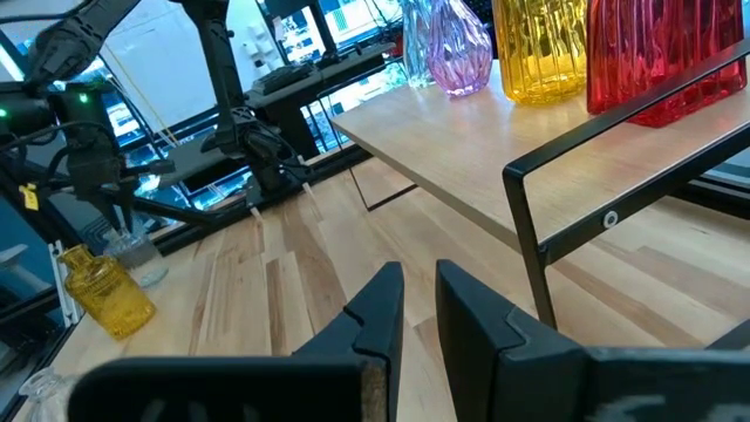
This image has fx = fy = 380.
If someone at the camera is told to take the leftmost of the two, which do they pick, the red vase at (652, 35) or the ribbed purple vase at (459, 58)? the ribbed purple vase
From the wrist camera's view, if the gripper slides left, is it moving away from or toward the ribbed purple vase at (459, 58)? away from
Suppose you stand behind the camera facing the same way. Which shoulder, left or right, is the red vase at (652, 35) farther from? left
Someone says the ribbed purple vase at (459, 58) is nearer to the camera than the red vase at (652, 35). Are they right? no
